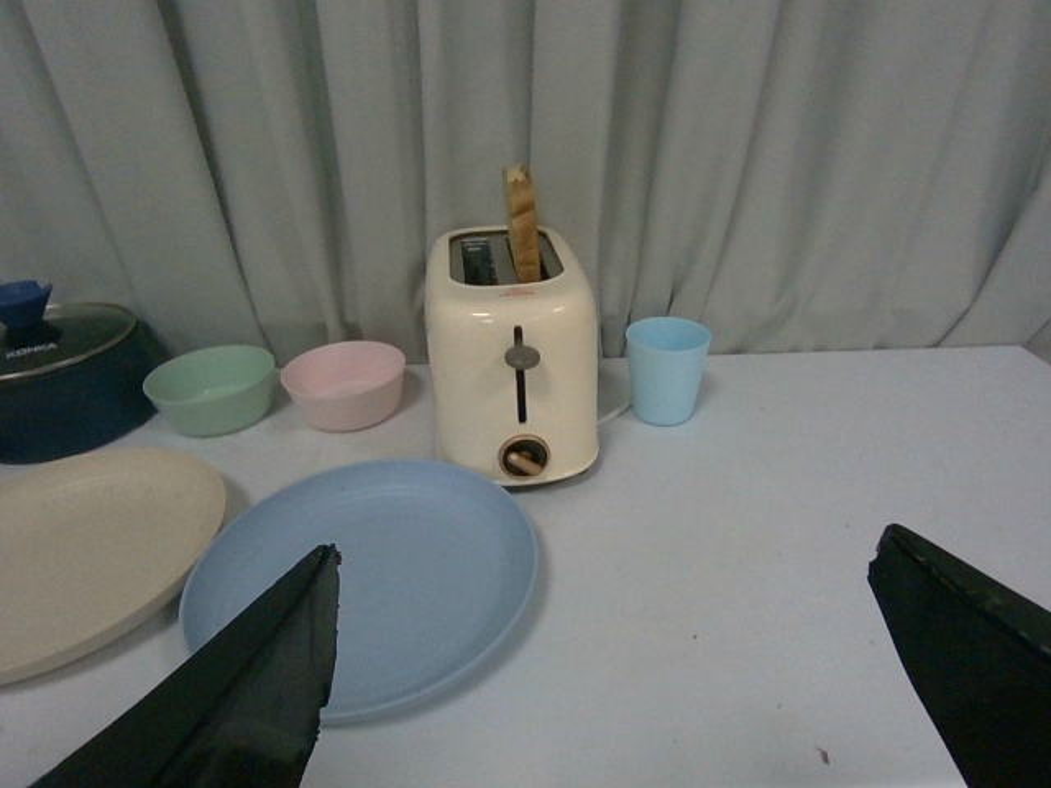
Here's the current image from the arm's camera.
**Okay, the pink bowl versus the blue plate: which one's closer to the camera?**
The blue plate

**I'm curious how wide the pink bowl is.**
~11.1 centimeters

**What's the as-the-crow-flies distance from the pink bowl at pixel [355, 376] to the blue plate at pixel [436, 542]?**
~26.7 centimeters

